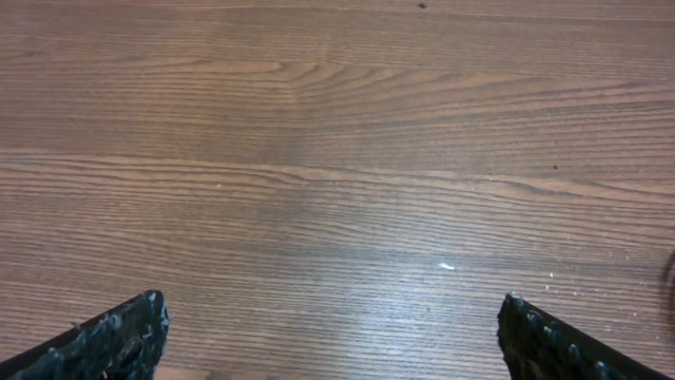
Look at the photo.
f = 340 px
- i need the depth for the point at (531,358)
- Roughly 8.2 cm.
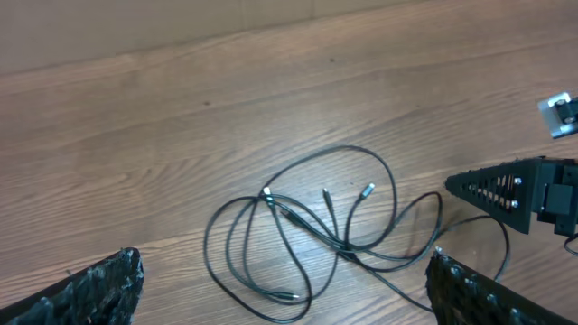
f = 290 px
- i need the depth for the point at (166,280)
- Roughly 43.4 cm.
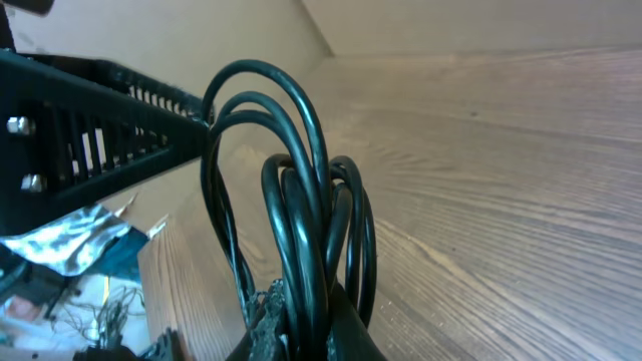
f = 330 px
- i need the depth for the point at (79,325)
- Roughly 239.5 cm.
